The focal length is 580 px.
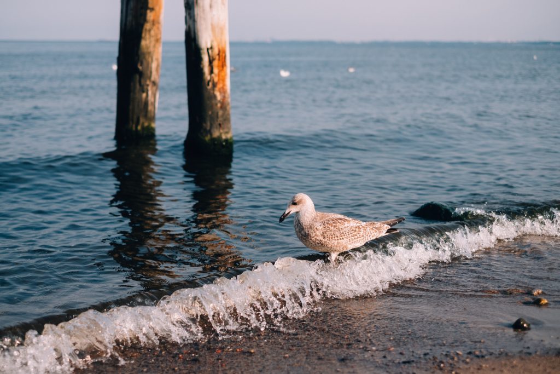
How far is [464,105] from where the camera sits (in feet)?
86.3

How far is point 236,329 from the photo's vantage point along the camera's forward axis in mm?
5527

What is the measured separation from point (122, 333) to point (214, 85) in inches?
300

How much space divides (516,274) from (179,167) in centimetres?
821

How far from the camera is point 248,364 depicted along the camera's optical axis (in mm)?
4801

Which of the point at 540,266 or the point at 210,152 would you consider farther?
the point at 210,152

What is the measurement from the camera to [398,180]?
1203 centimetres

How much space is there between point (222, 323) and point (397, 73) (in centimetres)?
5208

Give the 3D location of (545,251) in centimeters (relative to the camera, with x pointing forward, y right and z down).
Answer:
(763, 347, 84)

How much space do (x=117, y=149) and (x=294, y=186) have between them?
497 cm

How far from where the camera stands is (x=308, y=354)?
16.3 feet

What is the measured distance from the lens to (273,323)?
5.64 meters

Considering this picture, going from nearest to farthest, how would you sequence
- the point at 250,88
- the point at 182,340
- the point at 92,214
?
the point at 182,340 → the point at 92,214 → the point at 250,88

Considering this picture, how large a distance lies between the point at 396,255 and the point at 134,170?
724cm

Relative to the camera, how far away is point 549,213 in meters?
9.13

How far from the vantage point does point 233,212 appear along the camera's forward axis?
9.73 meters

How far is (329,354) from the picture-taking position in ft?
16.3

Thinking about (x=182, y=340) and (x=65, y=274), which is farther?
(x=65, y=274)

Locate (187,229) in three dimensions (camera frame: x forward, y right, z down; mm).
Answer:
(8727, -1386, 638)

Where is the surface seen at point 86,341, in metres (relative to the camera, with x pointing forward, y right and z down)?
(5.22, -1.73, 1.39)

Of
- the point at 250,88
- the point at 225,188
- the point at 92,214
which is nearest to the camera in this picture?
the point at 92,214

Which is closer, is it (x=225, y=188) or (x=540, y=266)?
(x=540, y=266)

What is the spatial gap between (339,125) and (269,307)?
1420 cm
